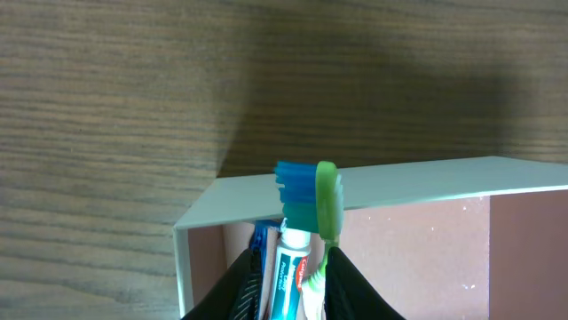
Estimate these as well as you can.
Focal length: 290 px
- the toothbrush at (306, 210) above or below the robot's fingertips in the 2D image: Above.
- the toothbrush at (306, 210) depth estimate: 0.085 m.
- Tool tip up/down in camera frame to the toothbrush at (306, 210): Up.
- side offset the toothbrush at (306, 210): Right by 0.007 m.
